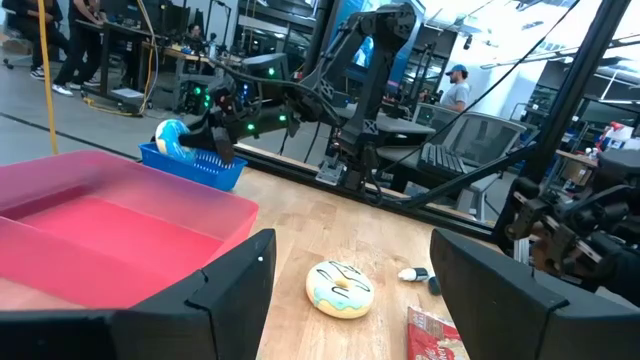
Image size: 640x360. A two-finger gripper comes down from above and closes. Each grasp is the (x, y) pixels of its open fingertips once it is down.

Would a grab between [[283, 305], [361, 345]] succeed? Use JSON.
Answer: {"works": false, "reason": "misses"}

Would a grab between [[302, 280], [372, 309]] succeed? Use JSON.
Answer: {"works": true}

